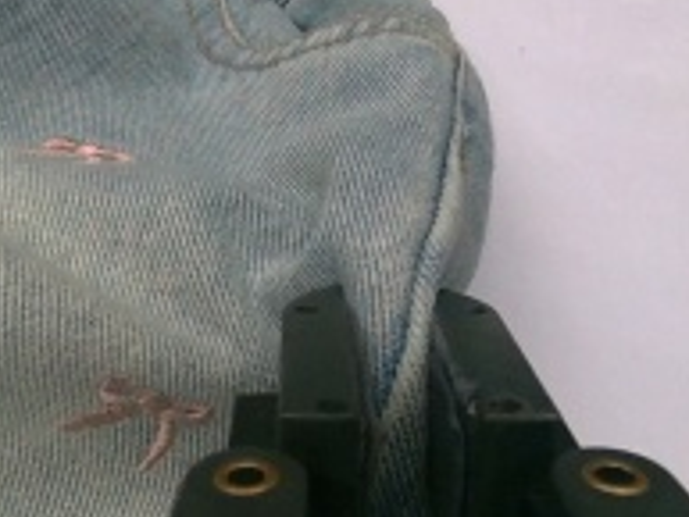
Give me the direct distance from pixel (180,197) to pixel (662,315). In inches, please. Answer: approximately 4.7 inches
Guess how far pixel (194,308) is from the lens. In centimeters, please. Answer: approximately 14.3 centimeters
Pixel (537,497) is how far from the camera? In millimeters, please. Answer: approximately 71 millimeters
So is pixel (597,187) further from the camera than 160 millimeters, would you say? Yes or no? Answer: yes
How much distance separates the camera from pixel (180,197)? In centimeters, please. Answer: approximately 16.9 centimeters
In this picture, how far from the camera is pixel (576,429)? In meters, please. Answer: approximately 0.168 meters
